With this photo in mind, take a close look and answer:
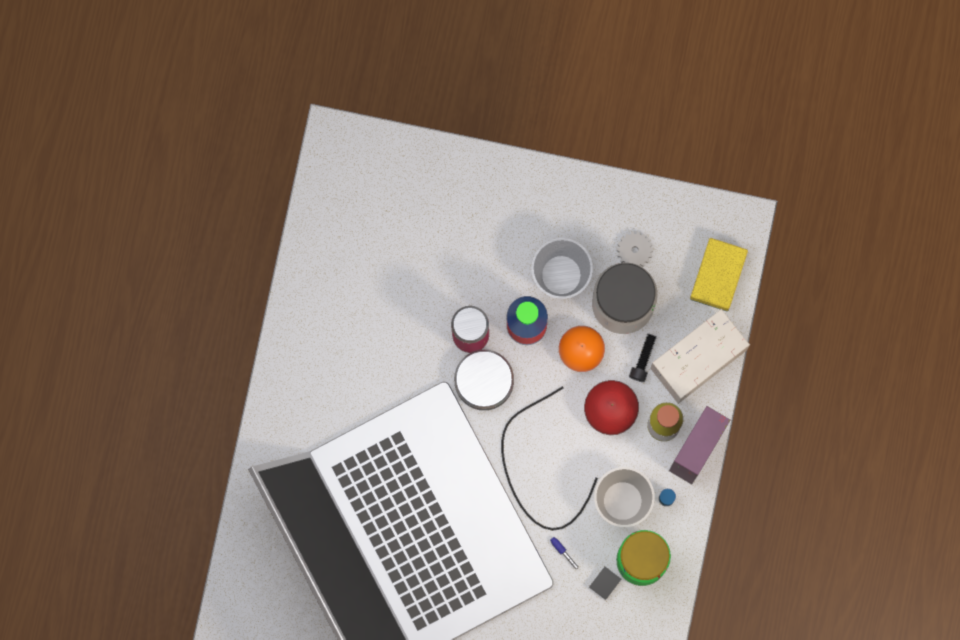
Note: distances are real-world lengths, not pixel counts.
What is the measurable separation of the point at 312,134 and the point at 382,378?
1.204 ft

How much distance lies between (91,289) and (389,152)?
0.962m

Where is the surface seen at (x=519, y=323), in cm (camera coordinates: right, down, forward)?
(5.5, 0.5, 540.3)

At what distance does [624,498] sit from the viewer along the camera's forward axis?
5498 millimetres

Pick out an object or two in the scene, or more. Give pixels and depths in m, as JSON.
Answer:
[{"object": "gear", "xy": [637, 243], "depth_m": 5.531}, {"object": "bottle", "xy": [526, 320], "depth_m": 5.380}]

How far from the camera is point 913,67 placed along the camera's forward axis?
6.392m

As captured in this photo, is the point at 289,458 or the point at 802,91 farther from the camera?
the point at 802,91

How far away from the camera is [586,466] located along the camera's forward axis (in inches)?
216.84

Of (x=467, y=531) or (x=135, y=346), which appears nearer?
(x=467, y=531)

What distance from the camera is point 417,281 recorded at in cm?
554.0

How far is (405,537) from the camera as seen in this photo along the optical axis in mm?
5484

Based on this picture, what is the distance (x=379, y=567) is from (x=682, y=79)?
50.03 inches

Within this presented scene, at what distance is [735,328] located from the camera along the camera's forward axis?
17.867 ft

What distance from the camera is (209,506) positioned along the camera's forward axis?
6.314 metres

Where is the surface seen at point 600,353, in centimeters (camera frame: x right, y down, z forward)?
(17.0, 4.7, 547.7)

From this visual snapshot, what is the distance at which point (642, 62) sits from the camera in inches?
251.78

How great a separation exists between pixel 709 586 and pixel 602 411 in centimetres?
92.2

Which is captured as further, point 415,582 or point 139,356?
point 139,356
